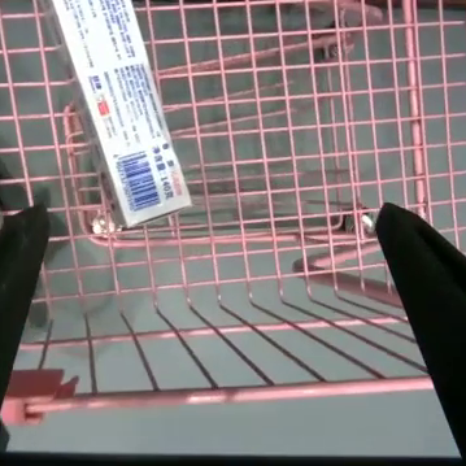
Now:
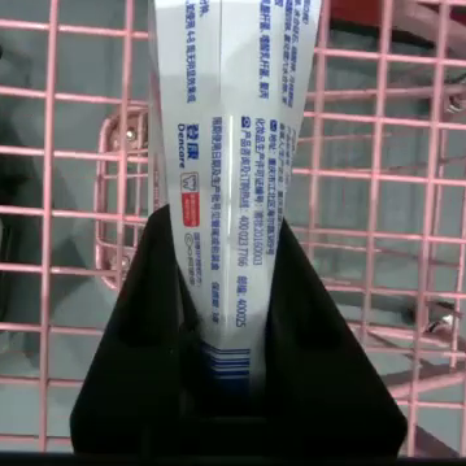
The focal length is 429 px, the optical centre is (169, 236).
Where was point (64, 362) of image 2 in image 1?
[70, 323]
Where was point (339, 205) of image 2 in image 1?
[265, 146]
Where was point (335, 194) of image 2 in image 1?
[260, 137]
